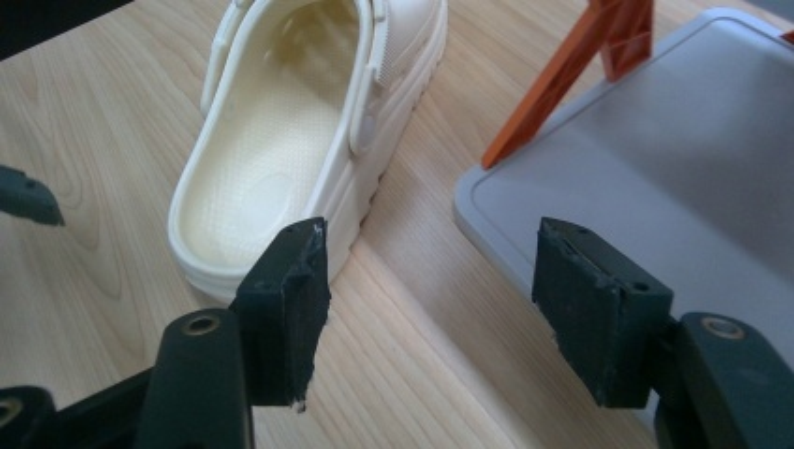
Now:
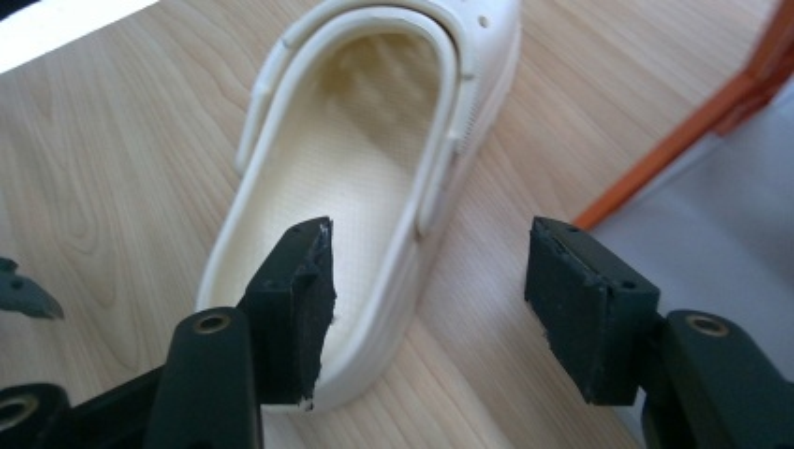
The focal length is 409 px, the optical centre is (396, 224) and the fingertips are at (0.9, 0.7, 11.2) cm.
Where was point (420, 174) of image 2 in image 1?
[347, 103]
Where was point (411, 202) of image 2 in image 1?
[341, 124]
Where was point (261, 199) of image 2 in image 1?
[222, 139]
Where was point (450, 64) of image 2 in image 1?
[365, 8]
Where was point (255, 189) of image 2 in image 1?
[216, 128]
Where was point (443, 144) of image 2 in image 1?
[363, 73]
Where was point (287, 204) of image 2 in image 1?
[247, 148]
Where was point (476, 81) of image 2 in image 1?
[386, 22]
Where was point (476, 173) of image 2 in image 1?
[412, 123]
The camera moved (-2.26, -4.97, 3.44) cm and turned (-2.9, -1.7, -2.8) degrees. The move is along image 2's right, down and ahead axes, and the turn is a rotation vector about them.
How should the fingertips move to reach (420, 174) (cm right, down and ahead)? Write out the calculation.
Same point in image 1: (347, 103)
Lens distortion: small
Corrected for the turn = (347, 103) rotated by (2.9, 1.7, 2.8) degrees = (365, 79)
Parallax in y = 79 - 174 = -95 px
Pixels from centre = 79 - 224 = -145 px
Depth = (focal length * move down - pixels from centre * move ahead) / parallax = (409 * (-4.97) - (-145) * 3.44) / (-95) = (-2032.73 - (-498.8)) / (-95) = -1533.93 / (-95) = 16.1 cm
Right of the camera = (x - centre x) * depth / focal length = (420 - 396) * 16.1 / 409 = 0.9 cm
Down from the camera = (y - centre y) * depth / focal length = (174 - 224) * 16.1 / 409 = -2.0 cm
From the fingertips = (right, down, depth) - fingertips = (0.9, -2.0, 16.1) - (0.9, 0.7, 11.2) = (0.0, -2.7, 4.9) cm
Is that point where the fingertips would close? no
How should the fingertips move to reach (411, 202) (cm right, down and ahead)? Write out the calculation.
Same point in image 1: (341, 124)
Lens distortion: small
Corrected for the turn = (341, 124) rotated by (2.9, 1.7, 2.8) degrees = (358, 100)
Parallax in y = 100 - 202 = -102 px
Pixels from centre = 100 - 224 = -124 px
Depth = (focal length * move down - pixels from centre * move ahead) / parallax = (409 * (-4.97) - (-124) * 3.44) / (-102) = (-2032.73 - (-426.56)) / (-102) = -1606.17 / (-102) = 15.7 cm
Right of the camera = (x - centre x) * depth / focal length = (411 - 396) * 15.7 / 409 = 0.6 cm
Down from the camera = (y - centre y) * depth / focal length = (202 - 224) * 15.7 / 409 = -0.8 cm
From the fingertips = (right, down, depth) - fingertips = (0.6, -0.8, 15.7) - (0.9, 0.7, 11.2) = (-0.3, -1.5, 4.5) cm
Is that point where the fingertips would close? no
